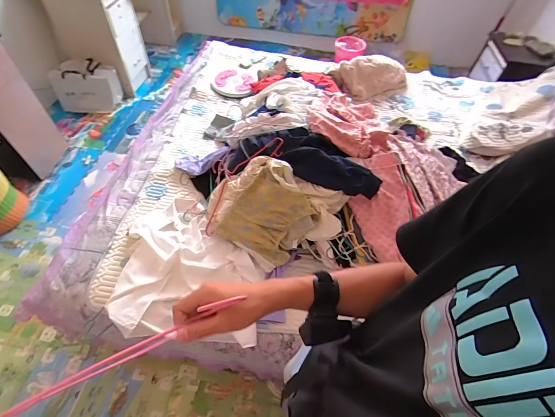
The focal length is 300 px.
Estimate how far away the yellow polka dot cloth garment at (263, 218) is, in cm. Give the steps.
Edges: (220, 183), (310, 230)
True size ≈ 35.0 cm
Size in pixels = sqrt((310 - 220)^2 + (230 - 183)^2) = 102 px
Depth = focal length * true size / size in pixels = 300 * 35.0 / 102 = 102.9 cm
